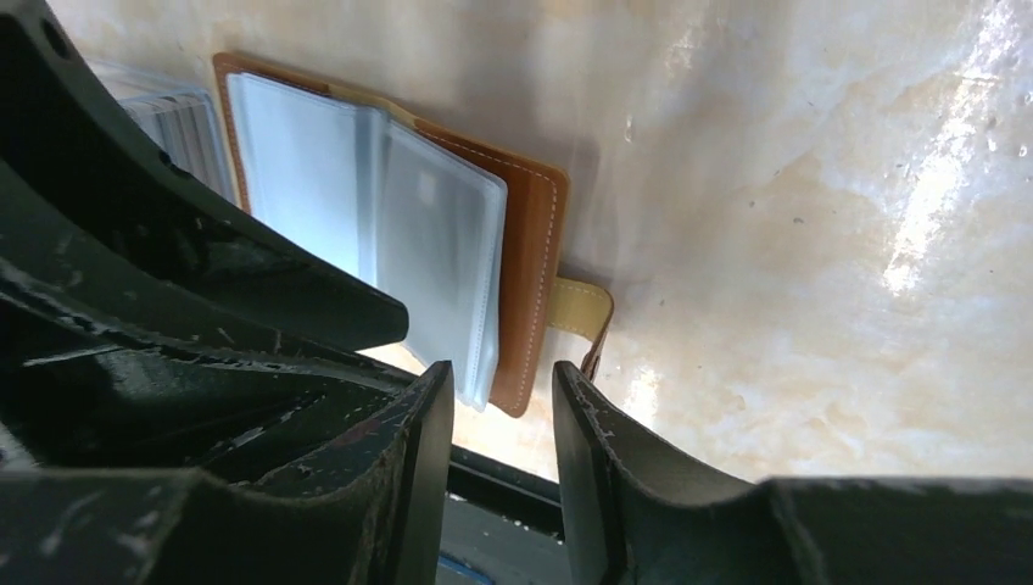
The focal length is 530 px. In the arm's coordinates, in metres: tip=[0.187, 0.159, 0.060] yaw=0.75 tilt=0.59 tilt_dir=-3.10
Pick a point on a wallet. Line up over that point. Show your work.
Wallet: pixel (431, 218)
Where the gripper would land: (564, 298)
Gap right in the picture ≈ -0.043 m
Gap up in the picture ≈ 0.027 m
Picture right, in the arm's axes = (cos(yaw), sin(yaw)) = (cos(0.75), sin(0.75)) = (0.732, 0.682)
Picture up, in the arm's axes = (-sin(yaw), cos(yaw)) = (-0.682, 0.732)
Move = gap right × picture right + gap up × picture up = -0.043 × (0.732, 0.682) + 0.027 × (-0.682, 0.732) = (-0.050, -0.010) m
Target = tip + move = (0.187, 0.159) + (-0.050, -0.010) = (0.137, 0.149) m
Distance to move = √((-0.050)² + (-0.010)²) = 0.051 m
Already lined up (within 0.02 m)? 0.051 ≥ 0.02, so no
